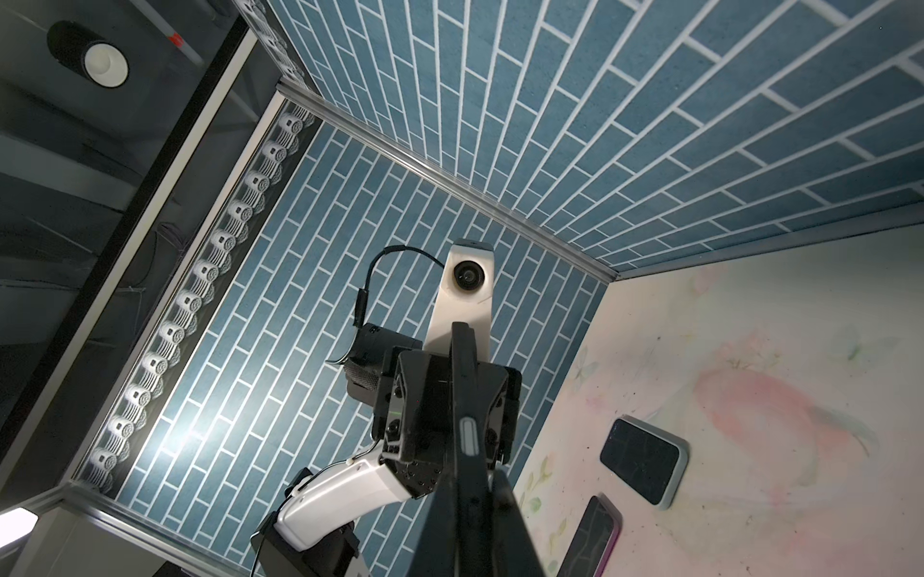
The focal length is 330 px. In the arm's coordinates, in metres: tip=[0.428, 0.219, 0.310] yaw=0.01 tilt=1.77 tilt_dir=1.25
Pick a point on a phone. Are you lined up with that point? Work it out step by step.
Phone: at (646, 455)
Going straight down, the gripper lands: below the picture
Gap right in the picture ~ -0.020 m
Gap up in the picture ~ 0.323 m
Picture right, in the arm's axes = (cos(yaw), sin(yaw)) = (cos(0.01), sin(0.01)) = (1.000, 0.010)
Picture up, in the arm's axes = (-sin(yaw), cos(yaw)) = (-0.010, 1.000)
Move = gap right * picture right + gap up * picture up = -0.020 * (1.000, 0.010) + 0.323 * (-0.010, 1.000) = (-0.023, 0.323) m
New position = tip + move = (0.428, 0.219) + (-0.023, 0.323) = (0.405, 0.542) m
Distance to move = sqrt((-0.023)**2 + 0.323**2) = 0.324 m
Lined up (within 0.02 m)? 0.324 >= 0.02, so no
